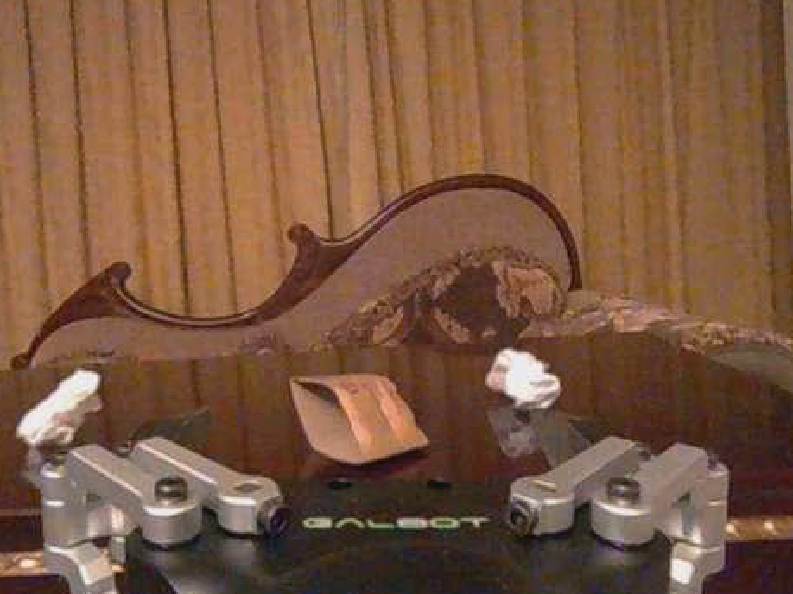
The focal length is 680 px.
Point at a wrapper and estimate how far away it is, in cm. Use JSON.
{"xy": [356, 418], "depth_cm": 43.6}
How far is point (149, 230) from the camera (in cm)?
256.5
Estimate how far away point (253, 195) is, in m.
2.551
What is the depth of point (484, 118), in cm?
251.7
